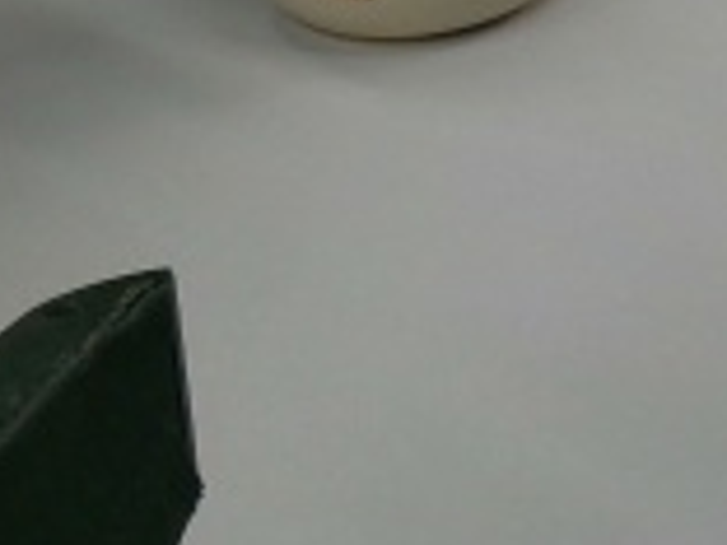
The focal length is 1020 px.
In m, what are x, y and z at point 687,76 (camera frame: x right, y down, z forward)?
(0.092, -0.056, 0.276)

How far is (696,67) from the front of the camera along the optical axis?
0.28m

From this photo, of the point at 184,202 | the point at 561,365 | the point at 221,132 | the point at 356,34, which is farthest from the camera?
the point at 356,34

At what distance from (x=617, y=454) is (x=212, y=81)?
185 millimetres

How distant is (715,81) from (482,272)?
4.01 inches

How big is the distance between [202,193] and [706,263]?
12.7 cm

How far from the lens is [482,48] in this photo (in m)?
0.31

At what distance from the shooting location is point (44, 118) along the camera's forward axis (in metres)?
0.31

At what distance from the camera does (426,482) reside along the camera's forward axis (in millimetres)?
183

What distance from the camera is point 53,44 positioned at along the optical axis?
0.35 meters

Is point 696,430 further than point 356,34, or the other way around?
point 356,34

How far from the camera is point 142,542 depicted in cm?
8.4

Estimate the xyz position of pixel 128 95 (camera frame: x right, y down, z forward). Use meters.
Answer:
(-0.067, -0.052, 0.314)

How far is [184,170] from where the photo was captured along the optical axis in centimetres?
27.7

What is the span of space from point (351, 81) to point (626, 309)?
0.420 ft

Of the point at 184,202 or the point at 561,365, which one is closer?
the point at 561,365

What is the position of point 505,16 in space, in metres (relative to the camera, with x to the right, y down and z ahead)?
(0.046, -0.082, 0.321)

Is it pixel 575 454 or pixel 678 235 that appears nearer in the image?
pixel 575 454

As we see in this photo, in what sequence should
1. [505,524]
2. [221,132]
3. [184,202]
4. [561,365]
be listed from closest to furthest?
[505,524] → [561,365] → [184,202] → [221,132]

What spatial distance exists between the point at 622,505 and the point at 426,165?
0.12 metres

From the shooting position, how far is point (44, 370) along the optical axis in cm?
7.6

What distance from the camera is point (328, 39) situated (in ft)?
1.06

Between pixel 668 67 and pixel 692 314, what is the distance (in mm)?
105
